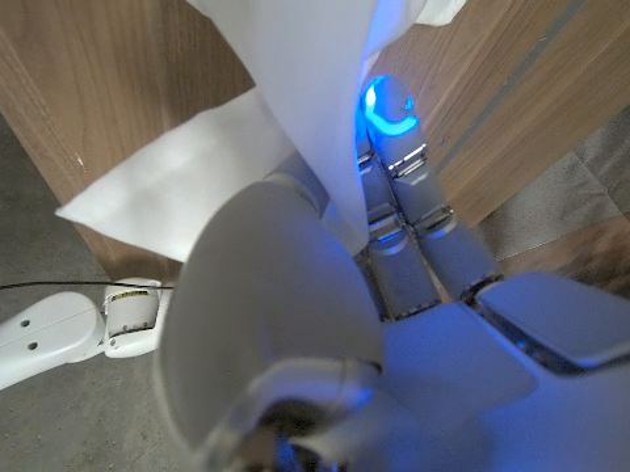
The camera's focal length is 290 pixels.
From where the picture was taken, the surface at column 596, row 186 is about 20.4in away.
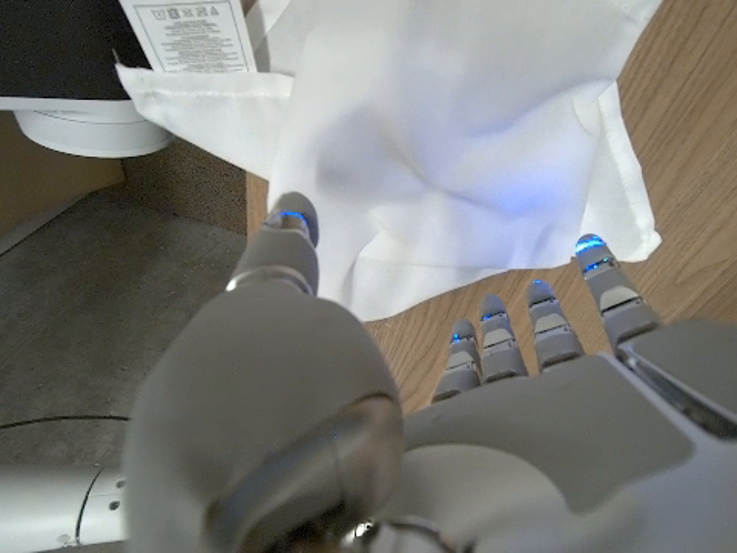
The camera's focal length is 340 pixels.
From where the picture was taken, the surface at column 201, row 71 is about 8.0in away.
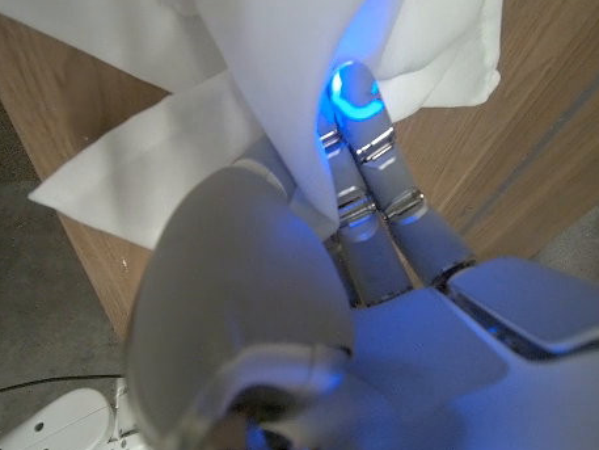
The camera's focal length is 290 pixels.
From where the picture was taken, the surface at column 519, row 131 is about 12.6in away.
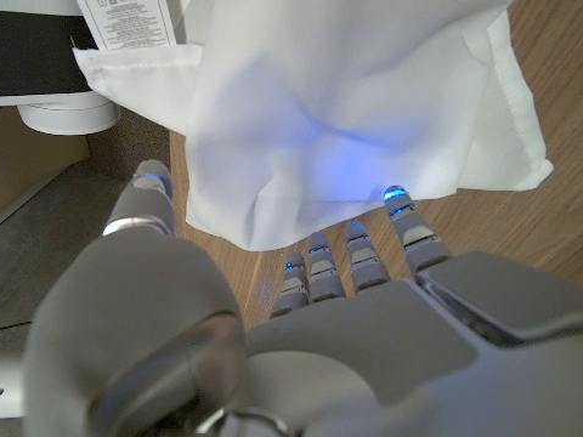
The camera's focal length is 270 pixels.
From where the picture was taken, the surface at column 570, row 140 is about 9.5in away.
